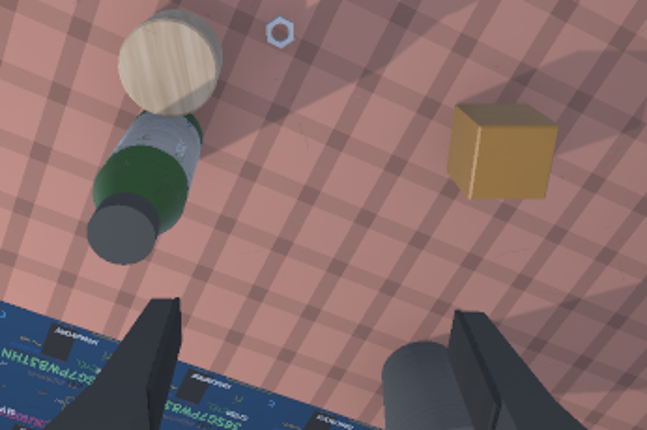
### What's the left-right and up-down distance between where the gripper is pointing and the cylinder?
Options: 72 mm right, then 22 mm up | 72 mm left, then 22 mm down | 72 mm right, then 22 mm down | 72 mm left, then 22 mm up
72 mm left, then 22 mm up

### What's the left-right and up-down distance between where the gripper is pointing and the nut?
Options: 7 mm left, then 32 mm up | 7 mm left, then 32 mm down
7 mm left, then 32 mm up

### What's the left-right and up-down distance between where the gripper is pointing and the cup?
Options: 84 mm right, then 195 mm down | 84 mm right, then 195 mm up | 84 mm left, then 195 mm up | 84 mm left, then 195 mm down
84 mm right, then 195 mm down

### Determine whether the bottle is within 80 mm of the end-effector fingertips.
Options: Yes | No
No

